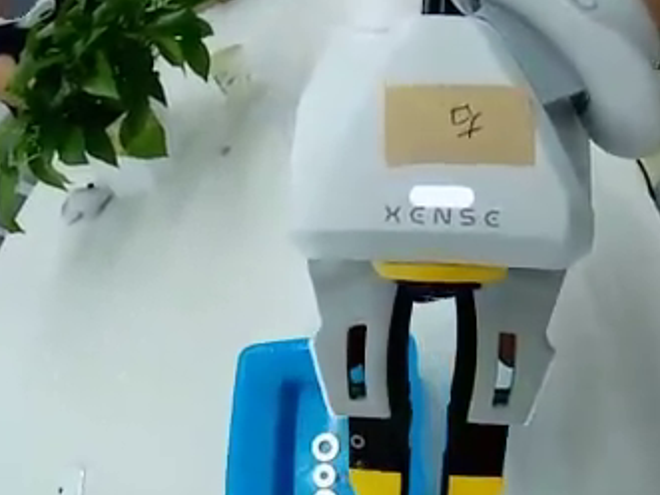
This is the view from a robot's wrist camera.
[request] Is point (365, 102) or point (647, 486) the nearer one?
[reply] That would be point (365, 102).
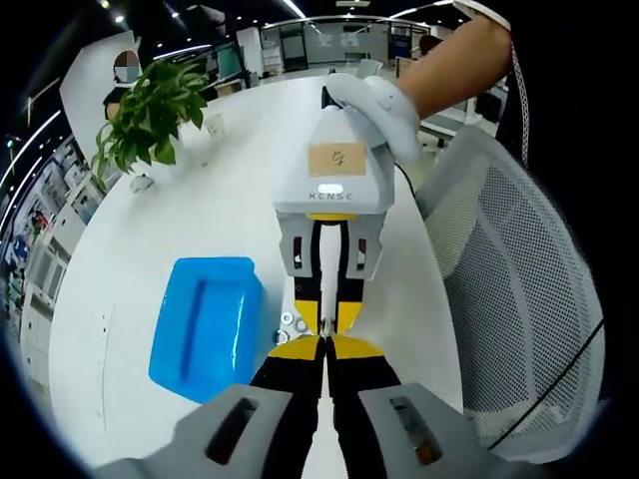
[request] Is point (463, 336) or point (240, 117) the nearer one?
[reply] That would be point (463, 336).
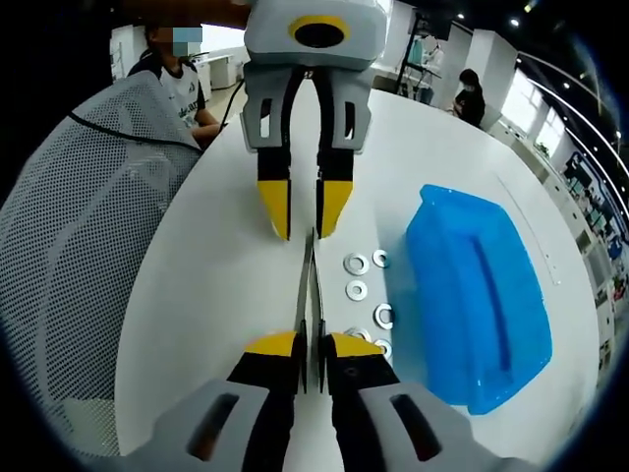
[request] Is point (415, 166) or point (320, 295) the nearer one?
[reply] That would be point (320, 295).
